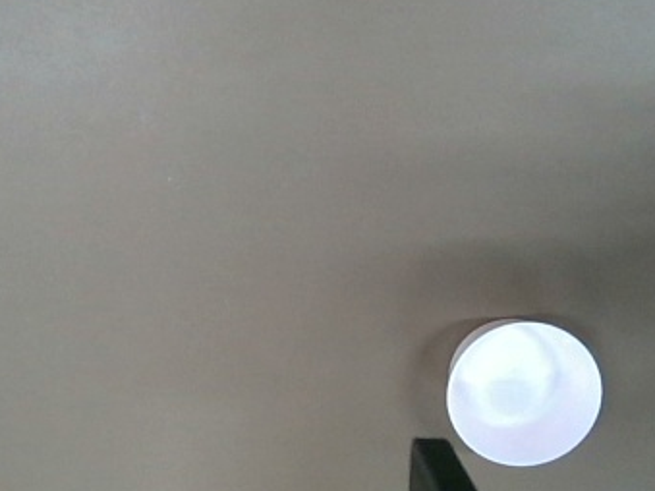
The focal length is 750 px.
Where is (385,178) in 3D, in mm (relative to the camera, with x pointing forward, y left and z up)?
(609, -45, 54)

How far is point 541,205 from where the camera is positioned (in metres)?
0.621

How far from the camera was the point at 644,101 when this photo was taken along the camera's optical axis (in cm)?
60.9

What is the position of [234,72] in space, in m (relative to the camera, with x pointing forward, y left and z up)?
(0.583, 0.074, 0.137)

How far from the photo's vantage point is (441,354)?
2.109ft

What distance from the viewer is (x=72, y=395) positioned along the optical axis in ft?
2.068

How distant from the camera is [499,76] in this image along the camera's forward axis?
597 mm

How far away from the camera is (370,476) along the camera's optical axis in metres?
0.662

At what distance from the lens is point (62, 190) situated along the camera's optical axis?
0.593m

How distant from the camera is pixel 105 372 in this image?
628 mm

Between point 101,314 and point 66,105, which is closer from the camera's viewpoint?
point 66,105

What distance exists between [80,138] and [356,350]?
0.287 metres

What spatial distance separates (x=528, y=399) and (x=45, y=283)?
1.362 feet

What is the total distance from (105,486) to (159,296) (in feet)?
0.589

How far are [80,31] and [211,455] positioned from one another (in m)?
0.372

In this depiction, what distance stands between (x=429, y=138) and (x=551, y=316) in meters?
0.178

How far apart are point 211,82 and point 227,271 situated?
0.155 meters

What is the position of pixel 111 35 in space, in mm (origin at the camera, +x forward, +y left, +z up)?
(570, 171, 166)

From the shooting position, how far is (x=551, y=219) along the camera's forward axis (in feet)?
2.048

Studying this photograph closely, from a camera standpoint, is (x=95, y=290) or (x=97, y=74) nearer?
(x=97, y=74)

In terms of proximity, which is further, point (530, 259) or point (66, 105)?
point (530, 259)
